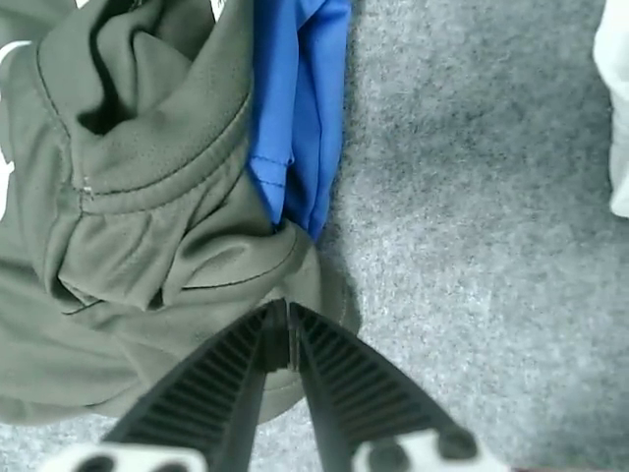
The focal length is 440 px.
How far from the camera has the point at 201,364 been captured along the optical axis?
0.10 meters

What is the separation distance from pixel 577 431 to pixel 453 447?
155 millimetres

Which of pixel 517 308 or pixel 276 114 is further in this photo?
pixel 517 308

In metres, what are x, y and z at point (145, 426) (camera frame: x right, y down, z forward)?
(-0.030, 0.034, 0.081)

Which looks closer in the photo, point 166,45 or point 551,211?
point 166,45

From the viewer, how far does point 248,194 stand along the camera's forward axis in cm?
13.4

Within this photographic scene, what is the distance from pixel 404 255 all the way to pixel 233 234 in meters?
0.09

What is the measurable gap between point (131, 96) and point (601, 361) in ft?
0.66

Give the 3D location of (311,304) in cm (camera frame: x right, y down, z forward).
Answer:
(-0.1, 2.5, 16.5)

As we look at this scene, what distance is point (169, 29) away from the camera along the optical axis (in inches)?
5.62

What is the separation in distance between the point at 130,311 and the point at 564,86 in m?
0.18

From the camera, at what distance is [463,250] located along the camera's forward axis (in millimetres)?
185

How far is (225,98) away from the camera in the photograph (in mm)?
121

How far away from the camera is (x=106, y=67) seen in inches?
4.88

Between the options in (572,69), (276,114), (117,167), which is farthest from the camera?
(572,69)

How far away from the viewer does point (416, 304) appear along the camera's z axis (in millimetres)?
192

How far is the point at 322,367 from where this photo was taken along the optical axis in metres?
0.10

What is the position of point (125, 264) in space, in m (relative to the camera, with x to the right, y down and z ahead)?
(-0.054, 0.008, 0.127)

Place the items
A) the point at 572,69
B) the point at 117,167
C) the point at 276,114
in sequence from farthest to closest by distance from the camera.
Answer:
1. the point at 572,69
2. the point at 276,114
3. the point at 117,167

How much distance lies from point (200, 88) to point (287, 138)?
0.104 ft

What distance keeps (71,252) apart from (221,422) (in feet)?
0.25

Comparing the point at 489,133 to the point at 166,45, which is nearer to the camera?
the point at 166,45

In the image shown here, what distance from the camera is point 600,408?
0.19 m
